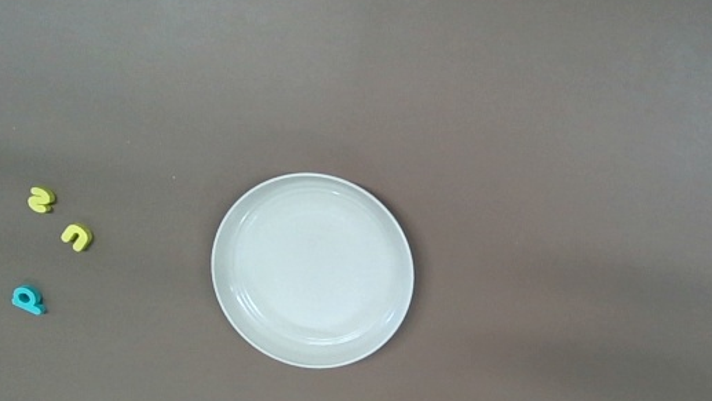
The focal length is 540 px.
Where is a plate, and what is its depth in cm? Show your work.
Position in the image: (313, 258)
Edge pixels: (212, 270), (412, 270)
Size in the image = 412 − 212 = 200 px
True size ≈ 19.8 cm
Depth = focal length × true size ÷ size in the image = 540 × 19.8 ÷ 200 = 53.5 cm
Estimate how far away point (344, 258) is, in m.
0.533
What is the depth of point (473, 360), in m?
0.563
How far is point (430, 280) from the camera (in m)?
0.541
